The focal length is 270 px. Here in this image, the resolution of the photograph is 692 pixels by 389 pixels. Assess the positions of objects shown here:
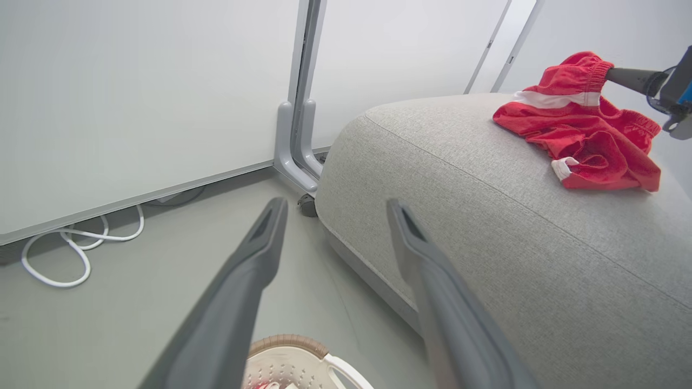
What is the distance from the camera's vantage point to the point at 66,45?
32.9cm

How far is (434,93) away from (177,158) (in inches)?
41.57

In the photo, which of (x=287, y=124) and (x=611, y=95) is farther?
(x=611, y=95)

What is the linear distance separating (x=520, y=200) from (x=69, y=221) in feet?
2.324

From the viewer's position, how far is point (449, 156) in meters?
0.349

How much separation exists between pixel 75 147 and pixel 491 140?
0.640 metres

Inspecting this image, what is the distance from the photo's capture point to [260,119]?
0.629 m

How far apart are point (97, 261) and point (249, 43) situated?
50.2cm

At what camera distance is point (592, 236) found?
265 millimetres

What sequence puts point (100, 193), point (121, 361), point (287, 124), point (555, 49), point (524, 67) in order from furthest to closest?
point (524, 67)
point (555, 49)
point (287, 124)
point (100, 193)
point (121, 361)

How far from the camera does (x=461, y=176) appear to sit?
33.1 cm

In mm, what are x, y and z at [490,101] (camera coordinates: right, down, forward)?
(324, -196, 590)

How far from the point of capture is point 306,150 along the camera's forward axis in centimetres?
78.9

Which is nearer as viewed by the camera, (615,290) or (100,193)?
(615,290)

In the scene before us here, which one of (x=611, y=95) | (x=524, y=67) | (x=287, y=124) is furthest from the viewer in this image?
(x=524, y=67)

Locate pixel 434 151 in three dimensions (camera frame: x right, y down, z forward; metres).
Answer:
(0.120, -0.050, 0.360)

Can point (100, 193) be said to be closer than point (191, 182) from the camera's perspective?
Yes

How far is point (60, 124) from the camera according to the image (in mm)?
369

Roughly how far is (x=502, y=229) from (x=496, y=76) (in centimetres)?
133.4

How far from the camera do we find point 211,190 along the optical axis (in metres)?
0.693

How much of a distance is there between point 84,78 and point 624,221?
2.356ft

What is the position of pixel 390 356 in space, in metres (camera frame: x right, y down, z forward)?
(0.077, 0.298, 0.461)

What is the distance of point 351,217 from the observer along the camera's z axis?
0.453 metres
